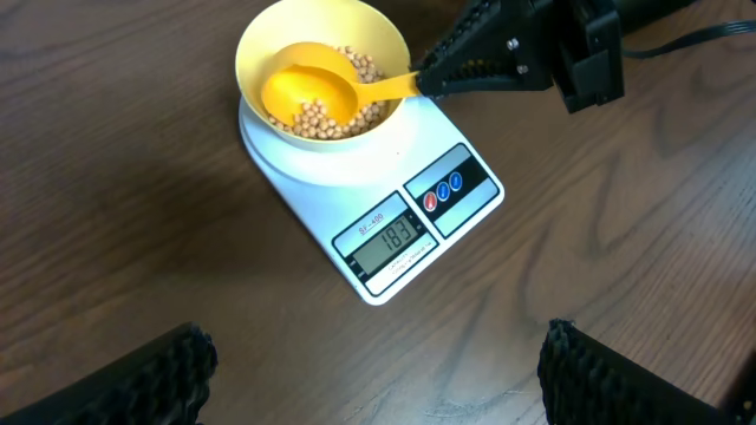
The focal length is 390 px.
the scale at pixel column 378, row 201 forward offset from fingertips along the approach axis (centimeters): 20.3
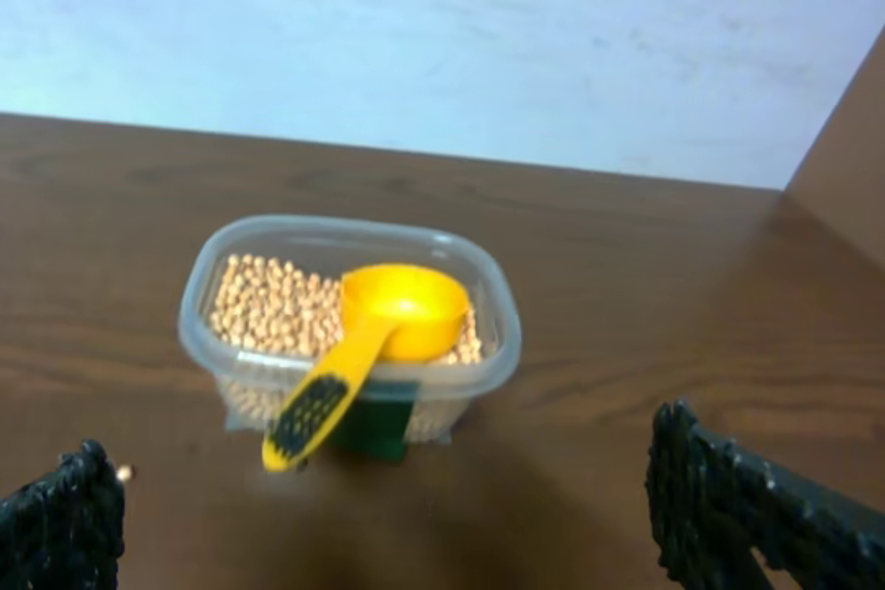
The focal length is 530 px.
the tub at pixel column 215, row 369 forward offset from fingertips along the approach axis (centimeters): 11.5
